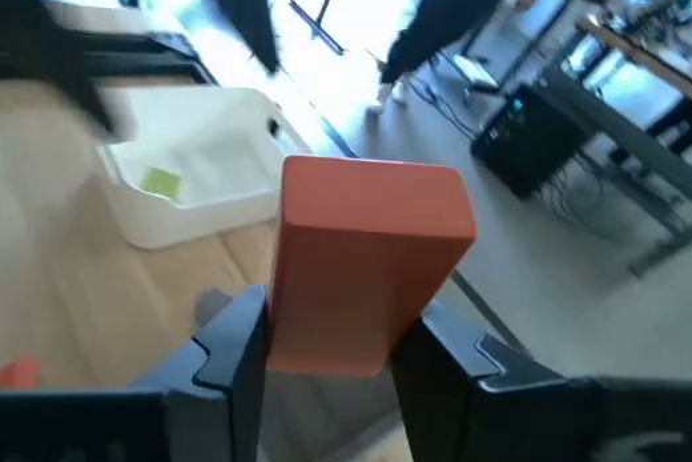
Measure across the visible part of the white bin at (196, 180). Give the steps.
Physical span ≈ 15.9 cm
Edges: (186, 87), (222, 230)
Span in pixels = √((222 - 186)² + (230 - 87)²) = 147 px
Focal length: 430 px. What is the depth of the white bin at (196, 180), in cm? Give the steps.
Depth = focal length × physical span / span in pixels = 430 × 15.9 / 147 = 46.5 cm
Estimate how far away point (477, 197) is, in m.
2.62
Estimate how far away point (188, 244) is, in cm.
42.2
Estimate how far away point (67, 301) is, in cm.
34.3
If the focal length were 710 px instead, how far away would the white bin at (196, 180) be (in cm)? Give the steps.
Depth = focal length × physical span / span in pixels = 710 × 15.9 / 147 = 76.8 cm
